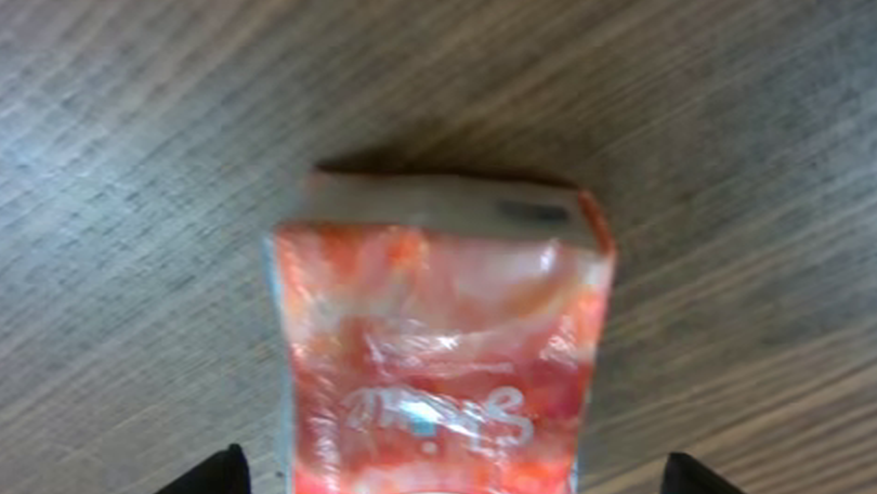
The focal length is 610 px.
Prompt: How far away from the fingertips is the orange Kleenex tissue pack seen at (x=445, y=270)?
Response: 3.4 cm

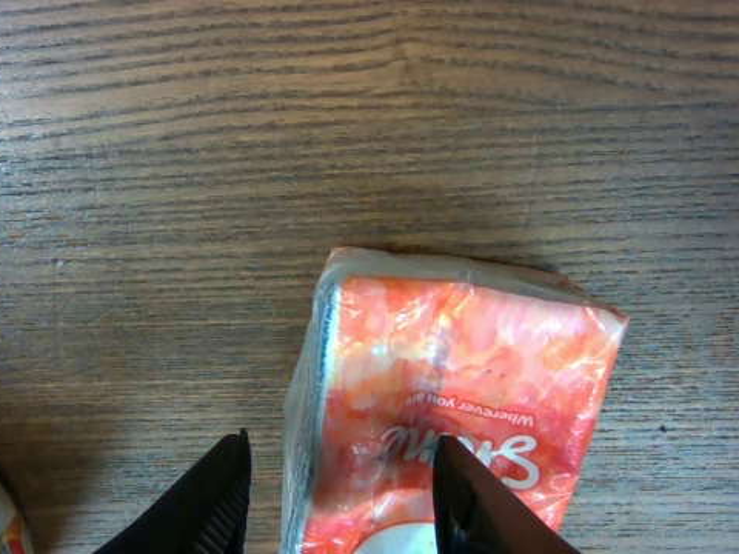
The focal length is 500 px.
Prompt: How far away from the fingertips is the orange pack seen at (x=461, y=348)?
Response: 3.2 cm

